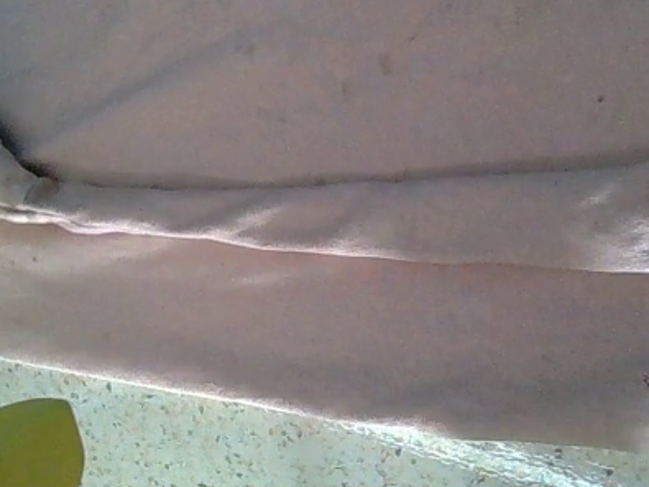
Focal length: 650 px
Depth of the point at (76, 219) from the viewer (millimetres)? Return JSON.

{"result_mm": 348}

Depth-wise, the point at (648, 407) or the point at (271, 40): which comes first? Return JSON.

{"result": "point at (648, 407)"}

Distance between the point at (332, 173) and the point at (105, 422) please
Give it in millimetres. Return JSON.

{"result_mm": 190}

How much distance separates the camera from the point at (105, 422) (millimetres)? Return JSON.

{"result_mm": 356}

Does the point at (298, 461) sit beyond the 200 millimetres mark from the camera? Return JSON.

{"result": true}

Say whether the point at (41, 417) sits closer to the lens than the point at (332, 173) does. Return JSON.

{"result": true}

